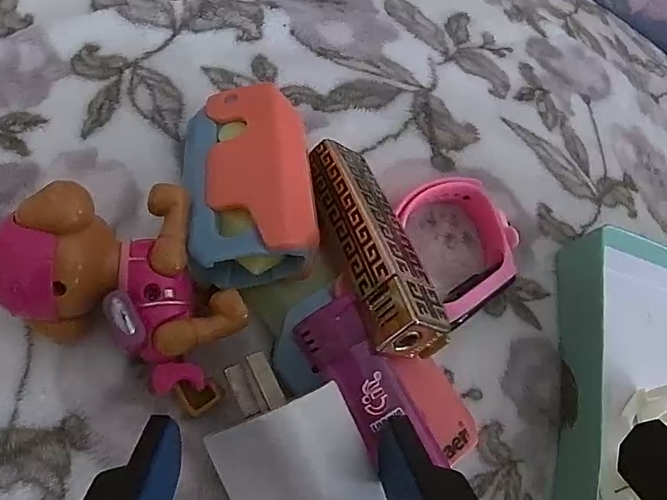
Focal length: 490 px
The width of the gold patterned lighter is 23 mm.
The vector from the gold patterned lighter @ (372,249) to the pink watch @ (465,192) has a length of 70 mm.
